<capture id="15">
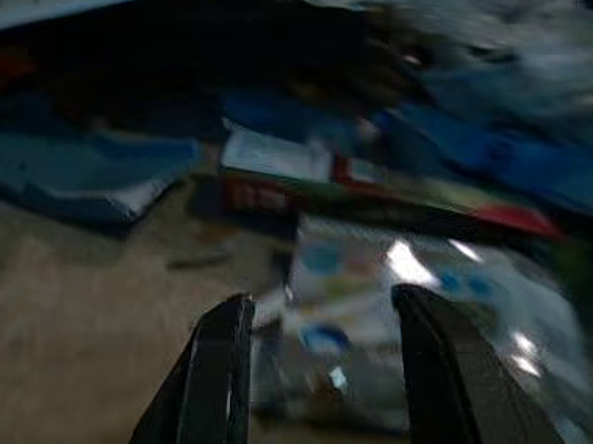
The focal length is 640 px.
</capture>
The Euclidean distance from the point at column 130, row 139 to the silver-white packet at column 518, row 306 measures 14.6 cm.
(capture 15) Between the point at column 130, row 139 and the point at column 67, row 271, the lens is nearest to the point at column 67, row 271.
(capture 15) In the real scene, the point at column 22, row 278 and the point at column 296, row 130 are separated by 12.0 cm, point to point.
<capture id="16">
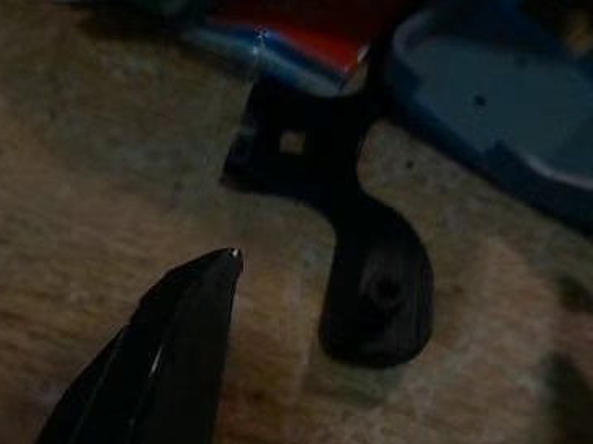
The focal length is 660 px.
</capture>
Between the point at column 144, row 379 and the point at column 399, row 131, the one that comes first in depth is the point at column 144, row 379.
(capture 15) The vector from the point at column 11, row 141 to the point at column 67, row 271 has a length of 6.6 cm.
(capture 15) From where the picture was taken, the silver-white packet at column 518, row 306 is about 18.1 cm away.
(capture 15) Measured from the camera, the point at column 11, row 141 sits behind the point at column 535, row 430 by 14.7 cm.
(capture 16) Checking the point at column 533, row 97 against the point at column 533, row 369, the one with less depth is the point at column 533, row 369.
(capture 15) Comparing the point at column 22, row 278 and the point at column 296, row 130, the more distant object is the point at column 296, row 130.
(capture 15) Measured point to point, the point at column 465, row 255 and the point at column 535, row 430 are 12.0 cm apart.
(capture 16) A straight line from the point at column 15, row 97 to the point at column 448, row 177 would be 10.5 cm long.
